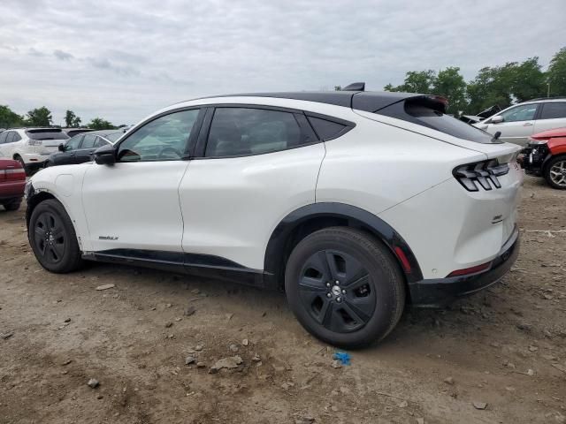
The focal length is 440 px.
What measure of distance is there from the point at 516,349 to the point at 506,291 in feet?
3.01

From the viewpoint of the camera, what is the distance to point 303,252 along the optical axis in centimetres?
281

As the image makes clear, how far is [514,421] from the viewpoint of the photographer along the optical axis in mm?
2182

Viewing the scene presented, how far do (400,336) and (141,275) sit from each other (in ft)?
8.53

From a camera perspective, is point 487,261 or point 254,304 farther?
point 254,304

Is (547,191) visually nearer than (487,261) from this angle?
No

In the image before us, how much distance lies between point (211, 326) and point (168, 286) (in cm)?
96

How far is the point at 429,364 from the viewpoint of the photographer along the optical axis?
270 centimetres

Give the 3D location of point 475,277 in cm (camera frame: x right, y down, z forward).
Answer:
(108, 37, 247)

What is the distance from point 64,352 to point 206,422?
4.32ft

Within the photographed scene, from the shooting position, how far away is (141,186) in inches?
141

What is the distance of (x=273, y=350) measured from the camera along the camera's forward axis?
9.52ft

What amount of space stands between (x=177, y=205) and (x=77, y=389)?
1.42m

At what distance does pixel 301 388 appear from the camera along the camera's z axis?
250 centimetres

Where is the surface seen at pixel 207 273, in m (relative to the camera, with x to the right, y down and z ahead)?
(-0.57, 0.47, 3.33)

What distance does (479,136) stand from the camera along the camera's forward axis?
2896mm

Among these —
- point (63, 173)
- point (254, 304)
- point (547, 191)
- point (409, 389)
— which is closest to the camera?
point (409, 389)

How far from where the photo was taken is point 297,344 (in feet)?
9.70

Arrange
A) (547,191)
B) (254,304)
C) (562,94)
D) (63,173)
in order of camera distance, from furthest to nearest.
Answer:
(562,94)
(547,191)
(63,173)
(254,304)

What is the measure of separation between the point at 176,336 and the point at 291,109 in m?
1.79

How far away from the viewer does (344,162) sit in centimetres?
269

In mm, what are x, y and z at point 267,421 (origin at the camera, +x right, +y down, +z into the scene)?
(-79, 1068, 2232)

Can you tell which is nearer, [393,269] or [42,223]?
[393,269]
